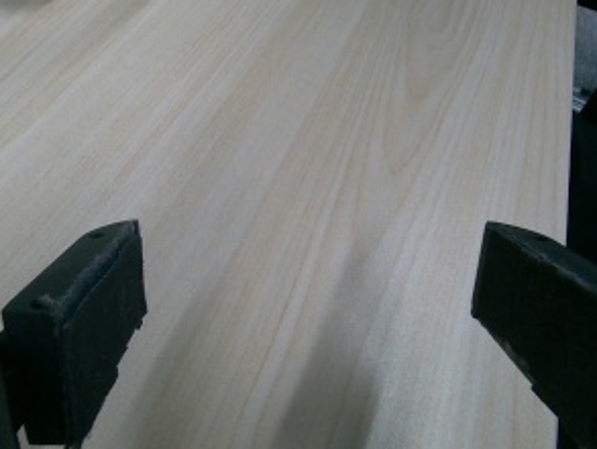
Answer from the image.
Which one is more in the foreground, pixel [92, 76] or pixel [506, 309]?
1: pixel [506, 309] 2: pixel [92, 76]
1
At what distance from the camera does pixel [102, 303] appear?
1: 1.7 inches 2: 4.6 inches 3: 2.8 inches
3
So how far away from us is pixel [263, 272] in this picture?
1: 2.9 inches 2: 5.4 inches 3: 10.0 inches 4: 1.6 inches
2
